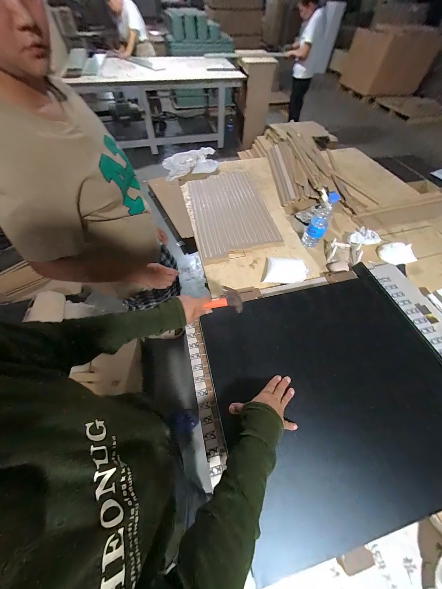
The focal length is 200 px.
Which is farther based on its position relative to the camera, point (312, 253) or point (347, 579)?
point (312, 253)

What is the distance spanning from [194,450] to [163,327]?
40.01 inches

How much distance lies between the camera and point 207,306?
1.627 feet

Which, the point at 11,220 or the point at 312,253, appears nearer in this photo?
the point at 11,220

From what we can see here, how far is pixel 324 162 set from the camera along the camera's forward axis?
110.8 cm

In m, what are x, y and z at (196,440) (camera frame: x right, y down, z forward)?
(-0.139, 0.813, 1.129)

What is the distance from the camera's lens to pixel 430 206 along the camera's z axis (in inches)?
38.91

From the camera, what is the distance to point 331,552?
0.342 m

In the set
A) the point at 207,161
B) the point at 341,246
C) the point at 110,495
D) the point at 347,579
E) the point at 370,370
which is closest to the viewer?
the point at 110,495

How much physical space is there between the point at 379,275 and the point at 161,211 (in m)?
2.063

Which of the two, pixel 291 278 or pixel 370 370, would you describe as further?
pixel 291 278

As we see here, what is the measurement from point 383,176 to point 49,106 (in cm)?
151.8

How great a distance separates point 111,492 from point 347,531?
0.426 metres

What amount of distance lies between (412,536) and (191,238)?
1.926 meters

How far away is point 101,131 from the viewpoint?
0.602 metres

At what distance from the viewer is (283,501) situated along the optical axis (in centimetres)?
39.5

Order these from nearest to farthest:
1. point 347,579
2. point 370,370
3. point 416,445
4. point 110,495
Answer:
point 110,495, point 347,579, point 416,445, point 370,370

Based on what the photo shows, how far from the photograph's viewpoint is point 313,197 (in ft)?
3.243

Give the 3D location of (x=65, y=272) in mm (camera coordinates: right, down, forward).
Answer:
(-425, -61, 553)

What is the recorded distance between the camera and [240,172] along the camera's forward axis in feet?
3.706

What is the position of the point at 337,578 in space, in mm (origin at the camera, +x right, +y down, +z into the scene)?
(202, 492, 351)

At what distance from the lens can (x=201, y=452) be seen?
3.590 ft

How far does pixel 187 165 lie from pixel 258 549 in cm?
147.1
